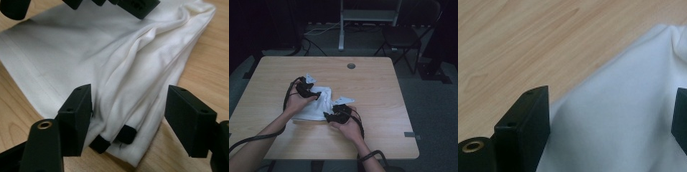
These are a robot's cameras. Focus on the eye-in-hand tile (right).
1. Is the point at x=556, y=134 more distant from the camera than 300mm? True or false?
false
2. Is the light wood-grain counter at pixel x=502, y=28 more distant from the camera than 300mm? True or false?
false
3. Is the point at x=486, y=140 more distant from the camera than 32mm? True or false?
true
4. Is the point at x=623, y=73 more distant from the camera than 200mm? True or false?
false
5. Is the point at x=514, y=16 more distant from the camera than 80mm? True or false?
true
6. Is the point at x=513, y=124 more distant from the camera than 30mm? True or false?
true
